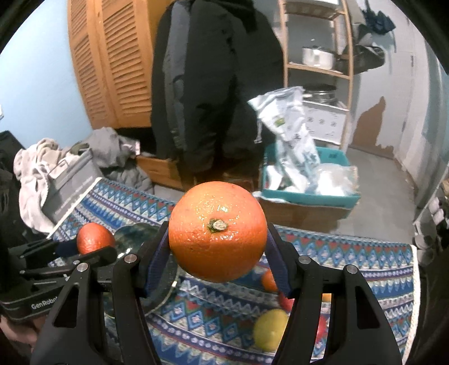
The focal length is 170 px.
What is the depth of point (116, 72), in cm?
64.3
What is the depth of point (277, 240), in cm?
8.8
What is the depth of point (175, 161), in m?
0.894
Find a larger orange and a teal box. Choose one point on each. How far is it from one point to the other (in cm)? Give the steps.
Larger orange: at (217, 227), depth ≈ 8.3 cm
Teal box: at (328, 155), depth ≈ 62.2 cm
Difference in the image plane ≈ 49.0 cm
Depth difference = 62.2 - 8.3 = 53.9 cm
Total distance = √(difference in the image plane² + depth difference²) = √(49.0² + 53.9²) = 72.8 cm
